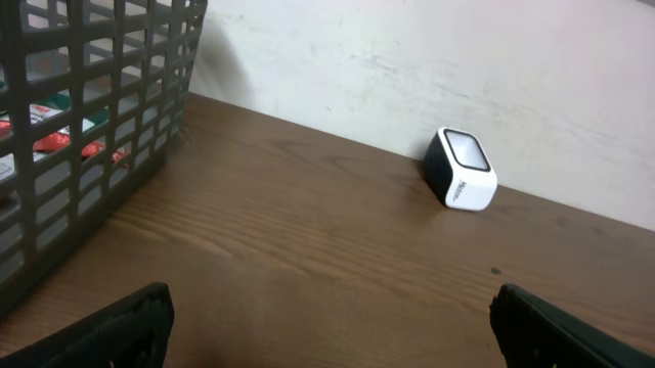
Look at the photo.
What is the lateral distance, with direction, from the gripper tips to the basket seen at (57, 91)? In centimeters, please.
left 13.4
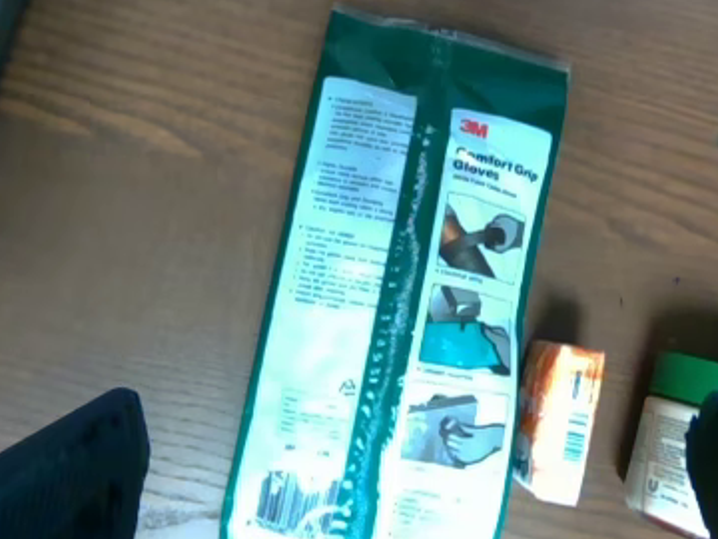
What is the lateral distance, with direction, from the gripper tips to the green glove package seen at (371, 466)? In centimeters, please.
left 2.0
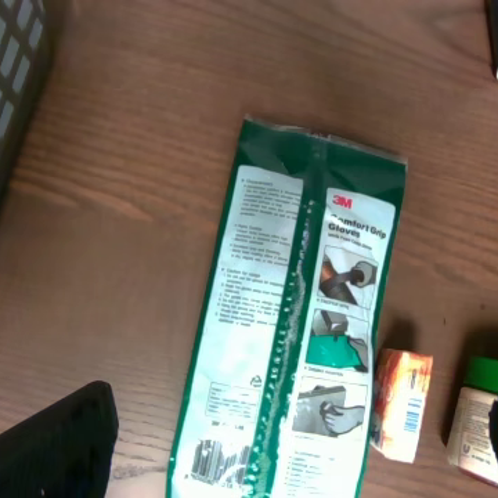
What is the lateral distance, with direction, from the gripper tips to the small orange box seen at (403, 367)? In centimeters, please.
right 7.4
